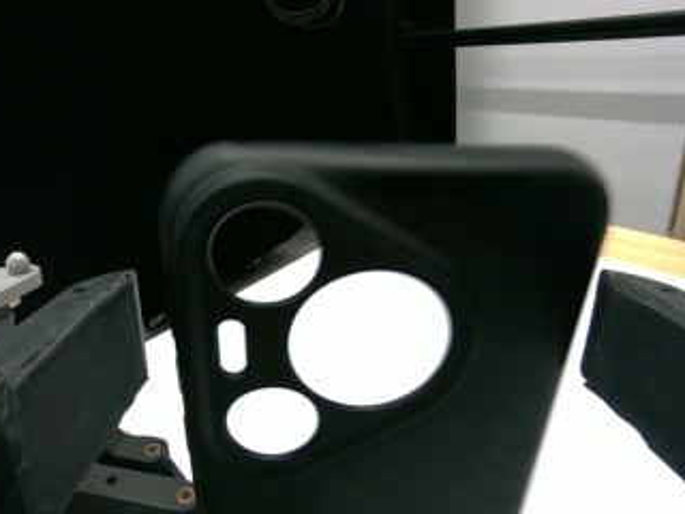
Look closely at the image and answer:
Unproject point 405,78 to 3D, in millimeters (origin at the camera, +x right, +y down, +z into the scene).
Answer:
(193, -552, 1444)

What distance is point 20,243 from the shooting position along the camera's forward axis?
3.255ft

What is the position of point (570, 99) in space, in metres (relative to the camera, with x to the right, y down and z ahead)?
(0.664, -0.460, 1.385)

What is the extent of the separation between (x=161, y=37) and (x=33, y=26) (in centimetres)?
27.5

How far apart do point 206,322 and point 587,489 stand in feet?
0.83

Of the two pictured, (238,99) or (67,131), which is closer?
(67,131)

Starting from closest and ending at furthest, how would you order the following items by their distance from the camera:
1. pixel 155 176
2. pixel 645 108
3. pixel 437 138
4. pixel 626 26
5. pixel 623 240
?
1. pixel 623 240
2. pixel 626 26
3. pixel 155 176
4. pixel 645 108
5. pixel 437 138

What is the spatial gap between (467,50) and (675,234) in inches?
33.17

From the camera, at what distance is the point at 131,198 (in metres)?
1.14

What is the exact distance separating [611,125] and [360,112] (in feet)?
2.38

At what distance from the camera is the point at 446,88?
138.7 cm

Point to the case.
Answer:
(382, 322)

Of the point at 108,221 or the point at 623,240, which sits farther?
the point at 108,221

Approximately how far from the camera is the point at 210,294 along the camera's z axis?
72 millimetres

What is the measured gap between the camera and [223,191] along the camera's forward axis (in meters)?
0.07

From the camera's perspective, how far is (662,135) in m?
1.27

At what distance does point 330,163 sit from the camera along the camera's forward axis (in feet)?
0.22

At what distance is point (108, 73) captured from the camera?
3.384ft
